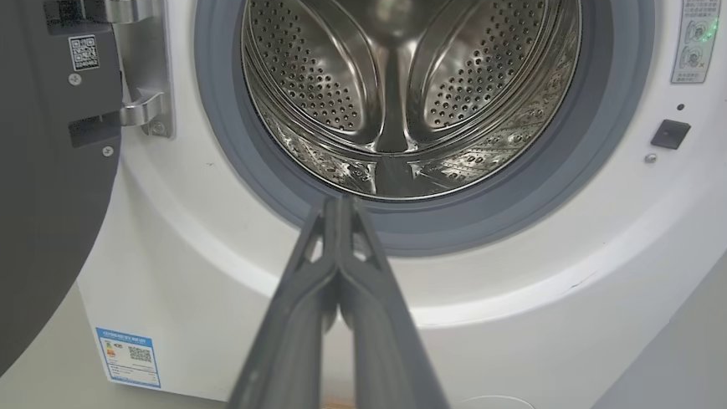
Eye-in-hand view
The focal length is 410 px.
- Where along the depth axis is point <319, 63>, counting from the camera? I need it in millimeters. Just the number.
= 699
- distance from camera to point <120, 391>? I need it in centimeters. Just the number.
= 56.3
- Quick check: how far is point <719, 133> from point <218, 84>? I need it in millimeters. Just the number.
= 392
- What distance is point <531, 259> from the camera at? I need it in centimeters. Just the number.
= 41.2
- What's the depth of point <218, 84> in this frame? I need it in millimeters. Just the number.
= 320
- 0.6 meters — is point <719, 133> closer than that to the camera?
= yes
